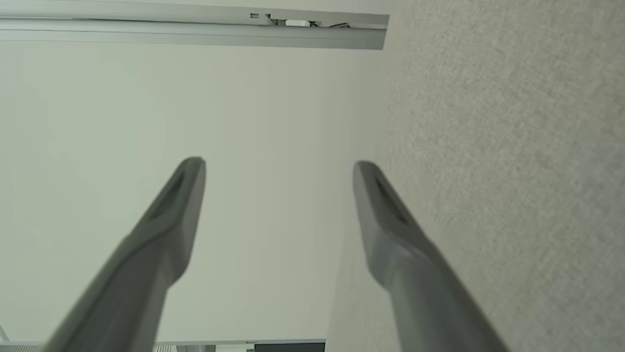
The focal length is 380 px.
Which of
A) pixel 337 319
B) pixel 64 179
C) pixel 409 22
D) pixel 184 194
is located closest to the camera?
pixel 184 194

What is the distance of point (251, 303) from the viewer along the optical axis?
111.2 cm

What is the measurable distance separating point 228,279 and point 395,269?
1015mm

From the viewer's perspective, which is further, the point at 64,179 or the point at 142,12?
the point at 64,179

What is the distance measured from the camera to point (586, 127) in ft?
0.47

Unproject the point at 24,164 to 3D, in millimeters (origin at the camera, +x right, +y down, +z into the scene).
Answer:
(-605, -23, 739)

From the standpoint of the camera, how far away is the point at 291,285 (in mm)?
1076

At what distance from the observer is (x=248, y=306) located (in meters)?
1.12

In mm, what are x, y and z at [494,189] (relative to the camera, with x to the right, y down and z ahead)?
(90, 6, 196)

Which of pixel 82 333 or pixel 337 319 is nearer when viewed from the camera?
pixel 82 333

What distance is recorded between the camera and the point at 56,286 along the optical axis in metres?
0.97

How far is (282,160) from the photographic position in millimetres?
807

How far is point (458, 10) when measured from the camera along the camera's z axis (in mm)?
225

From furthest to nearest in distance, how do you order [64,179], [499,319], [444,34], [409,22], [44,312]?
[44,312] → [64,179] → [409,22] → [444,34] → [499,319]

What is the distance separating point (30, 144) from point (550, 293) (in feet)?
2.87

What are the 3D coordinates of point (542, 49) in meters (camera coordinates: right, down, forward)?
(0.097, -0.054, 0.163)

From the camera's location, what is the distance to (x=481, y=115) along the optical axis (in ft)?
0.67

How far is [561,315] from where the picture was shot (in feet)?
0.52

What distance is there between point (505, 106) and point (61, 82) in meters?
0.73

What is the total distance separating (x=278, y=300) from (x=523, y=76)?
1.04 metres

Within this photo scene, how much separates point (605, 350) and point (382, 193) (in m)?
0.11

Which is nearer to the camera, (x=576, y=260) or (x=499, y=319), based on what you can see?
(x=576, y=260)

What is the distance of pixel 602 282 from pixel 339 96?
622mm
